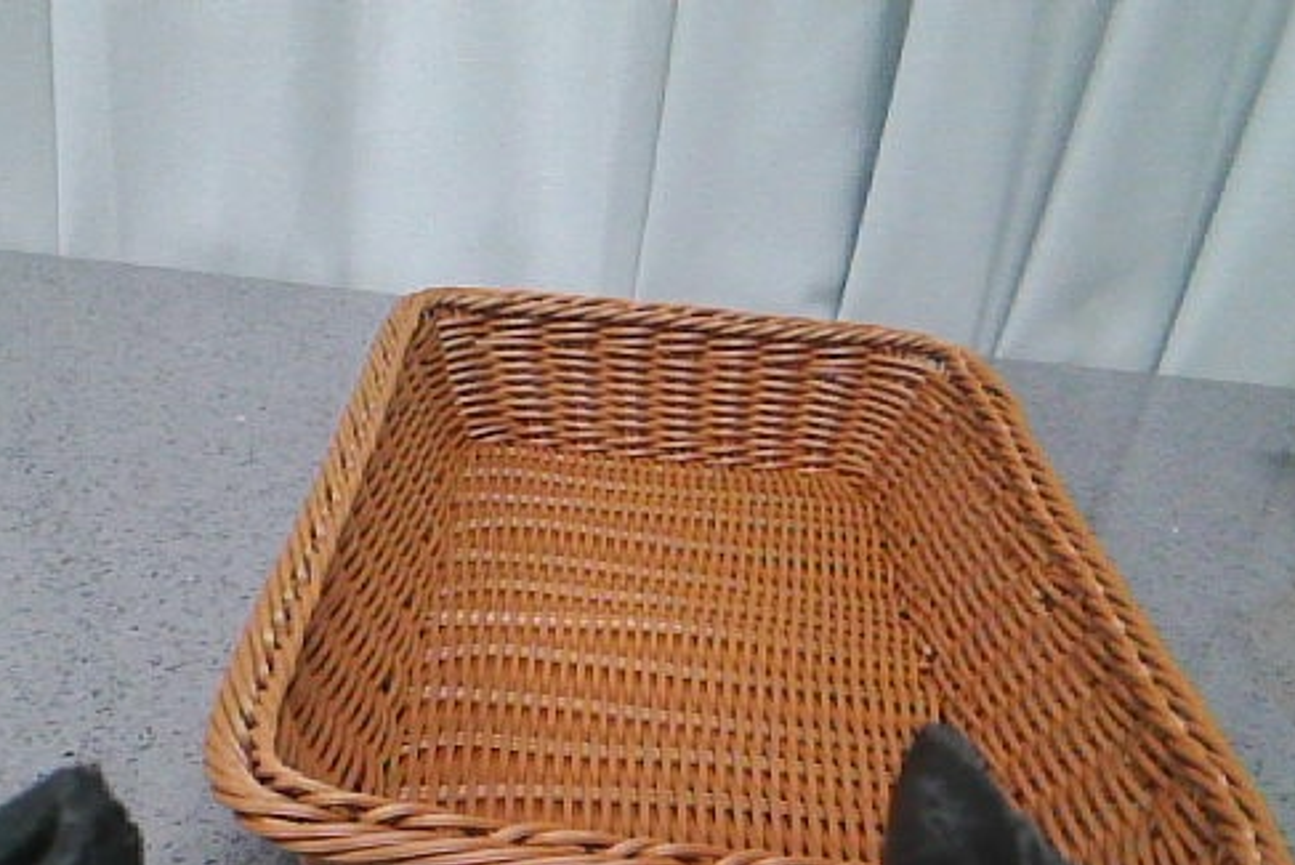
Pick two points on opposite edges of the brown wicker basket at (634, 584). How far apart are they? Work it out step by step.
Actual size ≈ 24.1 cm
Edges: (255, 611), (1183, 679)
Size in pixels = √((1183 − 255)² + (679 − 611)²) = 930 px
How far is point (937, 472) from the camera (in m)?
0.502
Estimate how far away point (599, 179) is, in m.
0.699
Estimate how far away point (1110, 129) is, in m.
0.679
